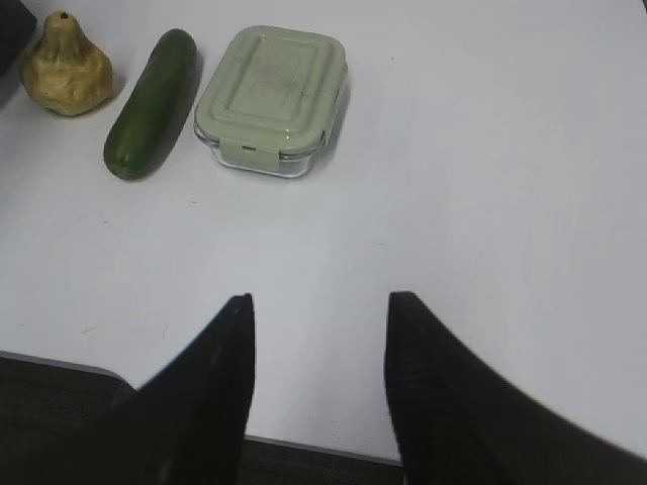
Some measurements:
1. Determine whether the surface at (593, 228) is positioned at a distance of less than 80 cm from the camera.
yes
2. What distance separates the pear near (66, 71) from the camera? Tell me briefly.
It's roughly 41.5 cm from the lens.
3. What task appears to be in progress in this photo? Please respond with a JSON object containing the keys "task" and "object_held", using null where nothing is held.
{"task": "preparing to pick up or move items on a table", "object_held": null}
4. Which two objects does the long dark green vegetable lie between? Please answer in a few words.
The yellowish gourd-like object and the lidded container.
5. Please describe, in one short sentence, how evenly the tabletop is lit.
The tabletop is lit fairly evenly, with only soft shadows.
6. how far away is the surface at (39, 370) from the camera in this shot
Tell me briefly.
Somewhere near 32.8 cm.
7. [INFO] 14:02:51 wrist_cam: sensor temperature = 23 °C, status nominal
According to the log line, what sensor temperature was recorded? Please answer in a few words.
23 °C
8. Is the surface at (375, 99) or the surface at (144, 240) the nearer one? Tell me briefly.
Looks like the surface at (144, 240).
